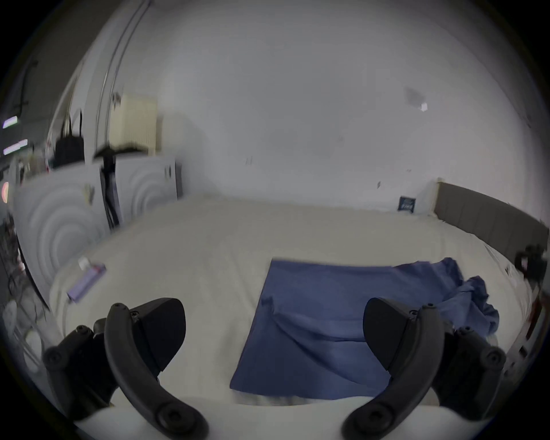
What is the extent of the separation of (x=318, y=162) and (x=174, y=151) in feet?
4.020

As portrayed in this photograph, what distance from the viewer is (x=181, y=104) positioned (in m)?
1.025

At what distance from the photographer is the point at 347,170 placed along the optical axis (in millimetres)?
1066

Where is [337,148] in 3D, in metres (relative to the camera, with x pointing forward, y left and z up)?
(1.024, -0.436, 0.509)

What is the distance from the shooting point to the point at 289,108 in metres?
0.968

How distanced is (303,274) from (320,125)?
1.025 m

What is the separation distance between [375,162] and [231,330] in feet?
4.227

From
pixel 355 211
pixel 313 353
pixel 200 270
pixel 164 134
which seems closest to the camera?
pixel 313 353

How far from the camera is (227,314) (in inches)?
10.60

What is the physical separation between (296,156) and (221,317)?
1070mm

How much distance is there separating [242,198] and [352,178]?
0.845 meters

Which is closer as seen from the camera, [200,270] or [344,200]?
[200,270]

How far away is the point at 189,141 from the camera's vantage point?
3.734 feet

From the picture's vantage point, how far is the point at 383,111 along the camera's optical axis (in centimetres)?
85.9

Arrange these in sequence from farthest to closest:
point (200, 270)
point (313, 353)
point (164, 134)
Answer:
point (164, 134)
point (200, 270)
point (313, 353)

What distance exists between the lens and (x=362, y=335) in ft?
0.721

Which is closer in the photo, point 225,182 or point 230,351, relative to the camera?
point 230,351

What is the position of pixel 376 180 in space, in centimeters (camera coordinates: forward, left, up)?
(105.4, -76.6, 30.1)

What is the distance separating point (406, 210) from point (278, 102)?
4.334ft

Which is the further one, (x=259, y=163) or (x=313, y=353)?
(x=259, y=163)

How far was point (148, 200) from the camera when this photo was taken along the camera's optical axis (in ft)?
2.836

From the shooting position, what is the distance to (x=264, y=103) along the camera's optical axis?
38.43 inches

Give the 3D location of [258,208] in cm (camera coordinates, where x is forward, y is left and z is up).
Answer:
(89.7, 9.5, 6.6)
